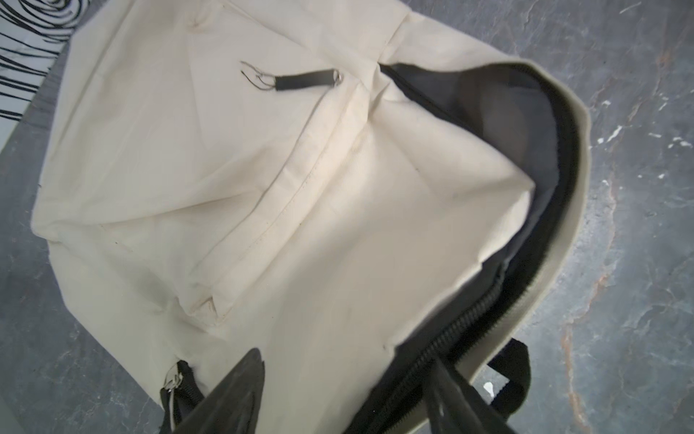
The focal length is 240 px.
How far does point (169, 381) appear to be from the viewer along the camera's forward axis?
194mm

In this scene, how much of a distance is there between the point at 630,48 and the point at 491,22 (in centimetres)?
10.3

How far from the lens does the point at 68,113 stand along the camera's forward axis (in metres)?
0.205

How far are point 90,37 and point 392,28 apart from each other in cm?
24.2

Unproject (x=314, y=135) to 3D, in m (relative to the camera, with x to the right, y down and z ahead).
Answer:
(-0.023, -0.060, 0.185)

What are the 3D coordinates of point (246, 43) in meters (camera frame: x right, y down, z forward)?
(-0.084, -0.141, 0.207)

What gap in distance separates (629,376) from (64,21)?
2.241ft

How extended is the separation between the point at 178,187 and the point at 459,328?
0.224 m

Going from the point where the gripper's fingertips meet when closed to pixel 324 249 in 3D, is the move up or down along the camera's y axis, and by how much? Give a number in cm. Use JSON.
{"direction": "up", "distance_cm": 2.8}

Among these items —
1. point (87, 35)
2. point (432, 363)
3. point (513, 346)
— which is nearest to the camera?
point (432, 363)

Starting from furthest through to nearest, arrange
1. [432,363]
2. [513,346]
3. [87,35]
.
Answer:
[87,35]
[513,346]
[432,363]

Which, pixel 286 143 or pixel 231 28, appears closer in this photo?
pixel 286 143

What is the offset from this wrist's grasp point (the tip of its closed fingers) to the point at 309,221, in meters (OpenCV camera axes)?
(-0.028, -0.049, 0.102)

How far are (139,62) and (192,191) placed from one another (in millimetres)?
129

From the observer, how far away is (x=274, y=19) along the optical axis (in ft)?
0.686

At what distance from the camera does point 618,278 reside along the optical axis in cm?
17.8

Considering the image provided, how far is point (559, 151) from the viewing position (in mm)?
111

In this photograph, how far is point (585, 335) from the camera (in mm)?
180

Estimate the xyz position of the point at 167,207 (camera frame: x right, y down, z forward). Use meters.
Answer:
(-0.152, -0.010, 0.209)

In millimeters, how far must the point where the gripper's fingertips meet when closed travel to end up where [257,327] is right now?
133

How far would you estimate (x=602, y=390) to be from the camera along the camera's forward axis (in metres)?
0.176

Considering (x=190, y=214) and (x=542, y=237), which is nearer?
(x=542, y=237)

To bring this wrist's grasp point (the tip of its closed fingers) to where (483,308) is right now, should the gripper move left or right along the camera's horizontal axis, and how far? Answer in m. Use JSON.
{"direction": "right", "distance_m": 0.047}

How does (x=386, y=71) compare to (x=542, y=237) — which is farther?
(x=386, y=71)

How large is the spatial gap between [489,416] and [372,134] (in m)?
0.175

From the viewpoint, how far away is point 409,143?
17.3cm

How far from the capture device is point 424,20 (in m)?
0.190
